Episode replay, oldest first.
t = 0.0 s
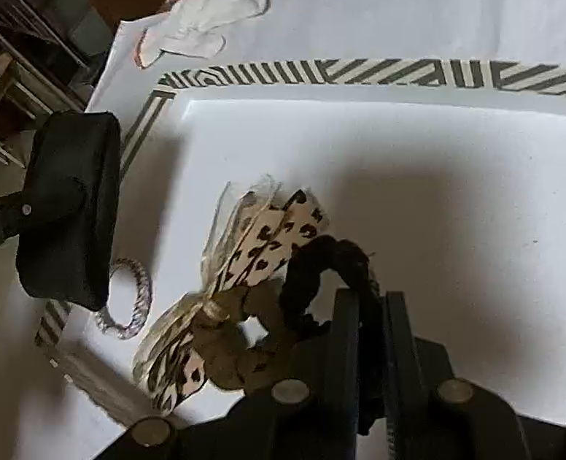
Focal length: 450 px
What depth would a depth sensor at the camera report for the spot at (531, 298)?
Approximately 0.169 m
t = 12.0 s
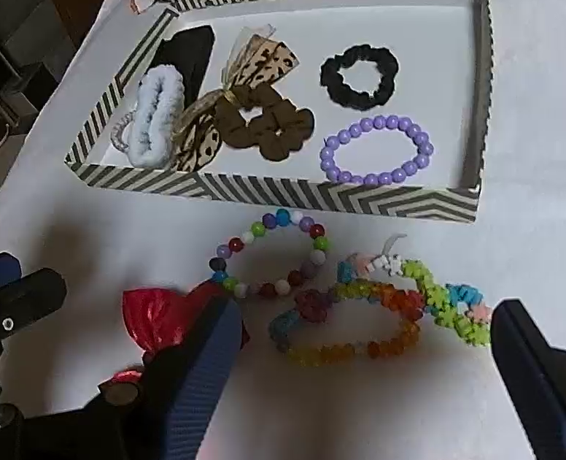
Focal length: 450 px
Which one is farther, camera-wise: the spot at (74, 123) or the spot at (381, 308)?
The spot at (74, 123)
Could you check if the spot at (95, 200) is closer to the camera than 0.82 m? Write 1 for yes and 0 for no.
1
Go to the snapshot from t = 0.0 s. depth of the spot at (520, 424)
Approximately 0.063 m
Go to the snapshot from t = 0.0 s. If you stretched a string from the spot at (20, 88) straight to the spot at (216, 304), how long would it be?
Approximately 2.759 m
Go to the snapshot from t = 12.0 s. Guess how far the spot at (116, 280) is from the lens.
Approximately 0.318 m
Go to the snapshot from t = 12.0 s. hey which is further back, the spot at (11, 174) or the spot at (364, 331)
The spot at (11, 174)
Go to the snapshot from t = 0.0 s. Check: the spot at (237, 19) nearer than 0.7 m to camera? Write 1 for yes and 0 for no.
1
